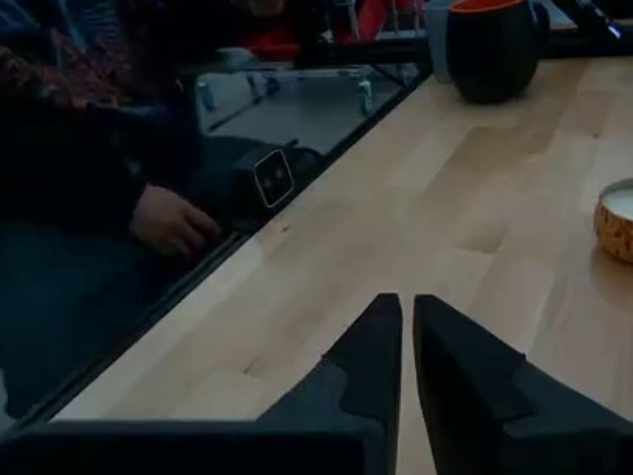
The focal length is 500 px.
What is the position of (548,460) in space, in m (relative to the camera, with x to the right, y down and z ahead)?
(0.022, 0.021, 0.047)

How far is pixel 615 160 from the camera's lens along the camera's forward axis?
1.361ft

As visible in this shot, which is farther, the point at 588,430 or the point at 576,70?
the point at 576,70

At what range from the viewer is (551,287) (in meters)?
0.308

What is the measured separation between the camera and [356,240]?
1.327ft

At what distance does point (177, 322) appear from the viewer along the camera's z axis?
368 millimetres

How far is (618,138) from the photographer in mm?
445

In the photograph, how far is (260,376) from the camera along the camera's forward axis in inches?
12.03

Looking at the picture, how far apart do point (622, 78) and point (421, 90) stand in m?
0.247

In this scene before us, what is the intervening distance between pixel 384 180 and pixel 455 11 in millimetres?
239

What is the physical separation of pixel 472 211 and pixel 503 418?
0.361m

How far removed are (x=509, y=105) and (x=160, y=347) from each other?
45.4cm

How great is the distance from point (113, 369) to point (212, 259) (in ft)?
0.393

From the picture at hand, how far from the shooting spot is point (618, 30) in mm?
639

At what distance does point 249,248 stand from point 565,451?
39.5cm

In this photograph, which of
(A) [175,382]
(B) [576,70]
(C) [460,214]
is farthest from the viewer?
(B) [576,70]

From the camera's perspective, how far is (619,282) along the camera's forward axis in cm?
29.8

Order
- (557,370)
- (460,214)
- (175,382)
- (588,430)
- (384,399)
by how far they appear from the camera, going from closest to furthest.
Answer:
(588,430) < (384,399) < (557,370) < (175,382) < (460,214)

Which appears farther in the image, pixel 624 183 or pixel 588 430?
pixel 624 183

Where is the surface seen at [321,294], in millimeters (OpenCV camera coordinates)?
(4, 40, 357)

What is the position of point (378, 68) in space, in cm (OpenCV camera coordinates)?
(10.4, -28.0, 82.2)

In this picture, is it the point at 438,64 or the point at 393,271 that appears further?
the point at 438,64

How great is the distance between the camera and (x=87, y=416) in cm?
31.2
